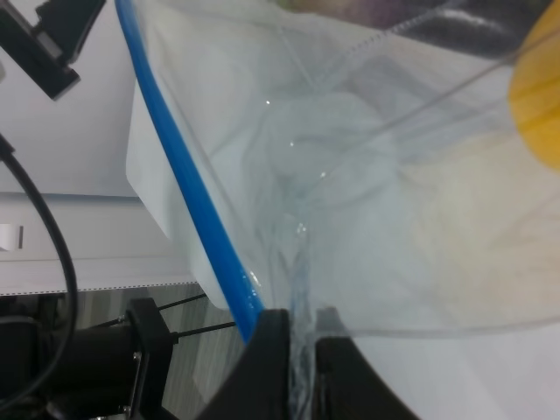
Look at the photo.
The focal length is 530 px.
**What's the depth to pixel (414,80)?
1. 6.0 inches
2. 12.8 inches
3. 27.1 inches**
2. 12.8 inches

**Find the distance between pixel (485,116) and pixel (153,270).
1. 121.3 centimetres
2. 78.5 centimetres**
1. 121.3 centimetres

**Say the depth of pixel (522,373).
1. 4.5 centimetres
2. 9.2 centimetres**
2. 9.2 centimetres

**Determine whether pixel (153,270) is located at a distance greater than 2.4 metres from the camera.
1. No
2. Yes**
1. No

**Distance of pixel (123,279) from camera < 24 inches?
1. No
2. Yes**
1. No

